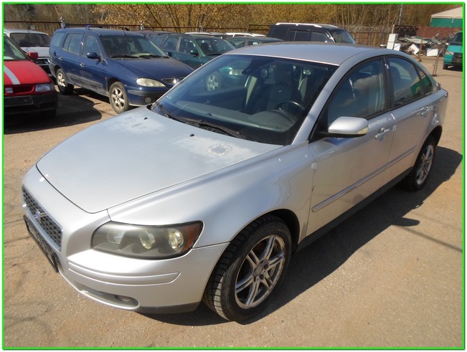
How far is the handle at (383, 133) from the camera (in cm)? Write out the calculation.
Edges: (387, 128), (376, 139)
Physical size: about 11.4 cm
Apparent size = sqrt((387 - 376)^2 + (139 - 128)^2) = 16 px
Focal length: about 340 px
Distance = focal length * physical size / apparent size = 340 * 11.4 / 16 = 242.2 cm
